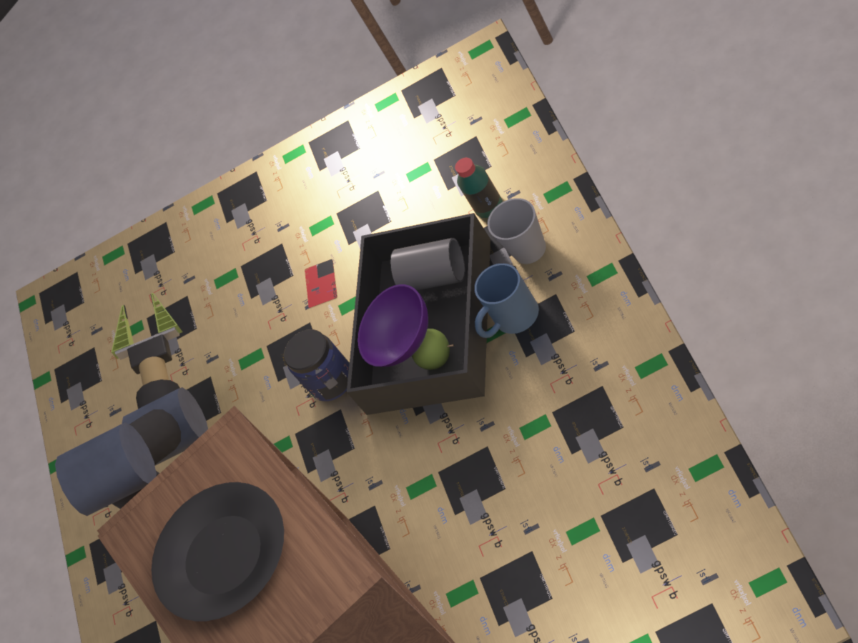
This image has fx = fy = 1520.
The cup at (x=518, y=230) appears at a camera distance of 2.46 meters.
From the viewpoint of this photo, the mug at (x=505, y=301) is 2.31 meters away.
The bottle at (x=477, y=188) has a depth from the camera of 2.47 meters.
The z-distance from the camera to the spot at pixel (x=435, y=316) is 2.46 meters.
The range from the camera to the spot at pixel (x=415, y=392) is 2.35 meters.
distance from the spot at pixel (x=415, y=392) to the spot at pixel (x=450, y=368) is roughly 0.08 meters
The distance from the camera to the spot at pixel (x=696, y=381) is 2.21 meters.
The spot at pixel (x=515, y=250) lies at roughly 2.41 meters from the camera.
